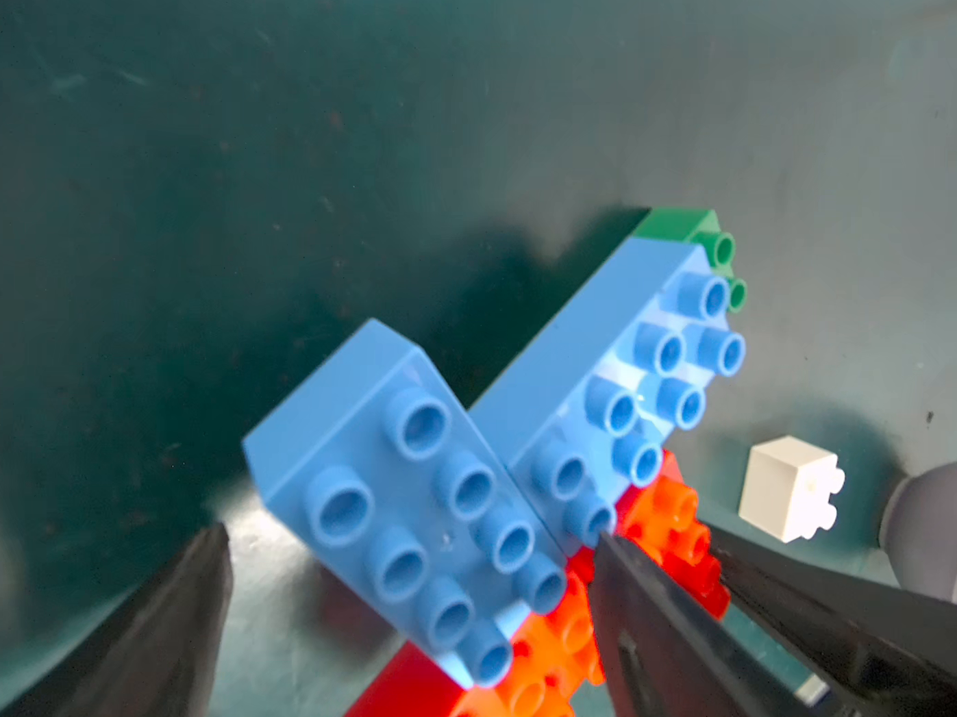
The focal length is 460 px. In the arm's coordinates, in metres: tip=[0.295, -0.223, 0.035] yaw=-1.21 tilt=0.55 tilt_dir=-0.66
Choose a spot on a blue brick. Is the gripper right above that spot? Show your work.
Blue brick: at (375, 468)
Where the gripper would land: (414, 565)
Error right in the image ~ -0.012 m
Error up in the image ~ 0.029 m
Image right, in the arm's axes = (cos(yaw), sin(yaw)) = (cos(-1.21), sin(-1.21)) = (0.353, -0.936)
Image up, in the arm's axes = (-sin(yaw), cos(yaw)) = (0.936, 0.353)
Move = error right * image right + error up * image up = -0.012 * (0.353, -0.936) + 0.029 * (0.936, 0.353) = (0.023, 0.021) m
New position = tip + move = (0.295, -0.223) + (0.023, 0.021) = (0.318, -0.202) m
Length of the move = sqrt(0.023**2 + 0.021**2) = 0.031 m
Lined up (within 0.02 m)? 0.031 >= 0.02, so no
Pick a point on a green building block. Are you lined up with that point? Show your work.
Green building block: at (668, 222)
Where the gripper would land: (414, 565)
Error right in the image ~ 0.090 m
Error up in the image ~ 0.065 m
Image right, in the arm's axes = (cos(yaw), sin(yaw)) = (cos(-1.21), sin(-1.21)) = (0.353, -0.936)
Image up, in the arm's axes = (-sin(yaw), cos(yaw)) = (0.936, 0.353)
Move = error right * image right + error up * image up = 0.090 * (0.353, -0.936) + 0.065 * (0.936, 0.353) = (0.093, -0.061) m
New position = tip + move = (0.295, -0.223) + (0.093, -0.061) = (0.388, -0.284) m
Length of the move = sqrt(0.093**2 + (-0.061)**2) = 0.111 m
Lined up (within 0.02 m)? 0.111 >= 0.02, so no
